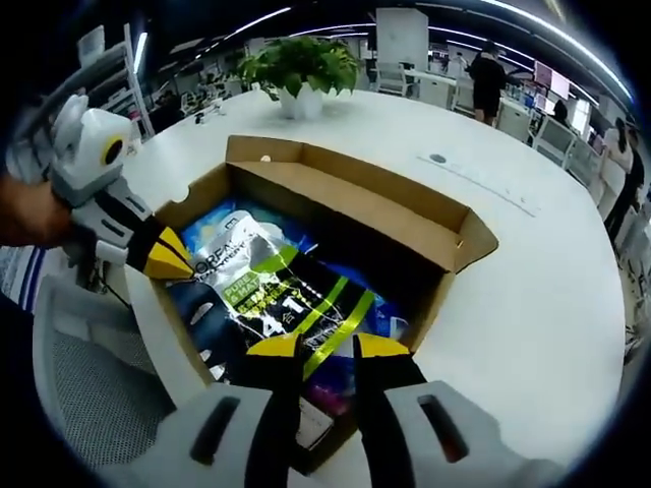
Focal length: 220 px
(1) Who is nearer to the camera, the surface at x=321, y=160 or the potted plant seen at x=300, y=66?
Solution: The surface at x=321, y=160.
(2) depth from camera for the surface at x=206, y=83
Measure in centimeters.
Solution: 416.7 cm.
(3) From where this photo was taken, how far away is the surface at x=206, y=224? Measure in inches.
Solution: 10.1 in.
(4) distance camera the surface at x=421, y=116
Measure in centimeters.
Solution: 61.0 cm.
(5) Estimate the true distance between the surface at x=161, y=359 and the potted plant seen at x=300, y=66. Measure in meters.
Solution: 0.695 m.
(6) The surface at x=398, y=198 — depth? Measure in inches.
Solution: 11.3 in.
